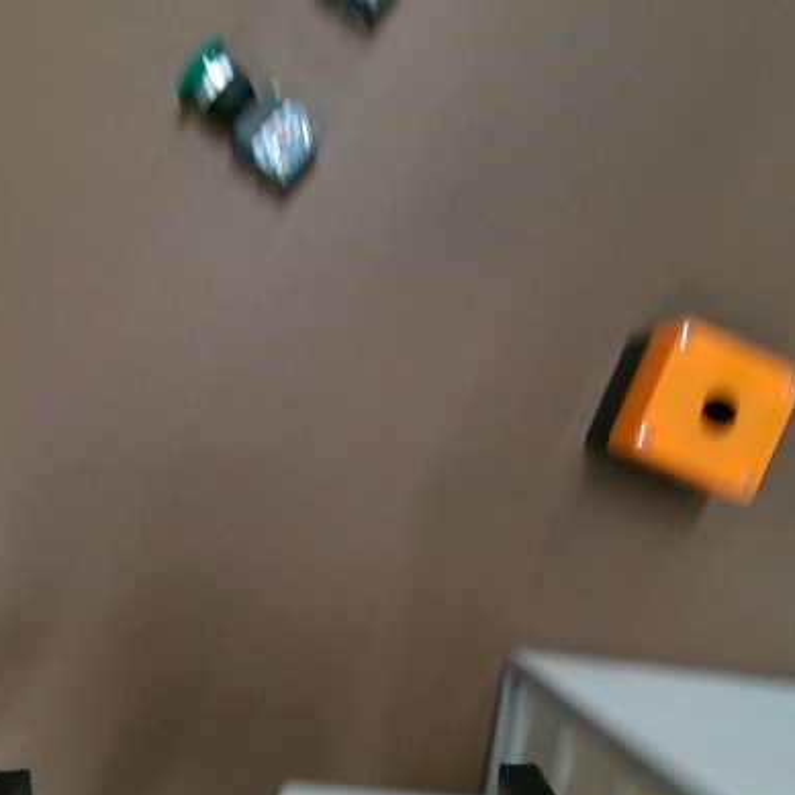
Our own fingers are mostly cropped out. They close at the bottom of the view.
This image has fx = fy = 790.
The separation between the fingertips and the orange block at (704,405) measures 0.37 m.
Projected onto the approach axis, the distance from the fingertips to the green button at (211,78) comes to 0.28 m.
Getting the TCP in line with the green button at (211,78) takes 0.04 m to the left and 0.25 m up.
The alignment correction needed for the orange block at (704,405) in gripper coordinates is 0.23 m to the right and 0.08 m up.
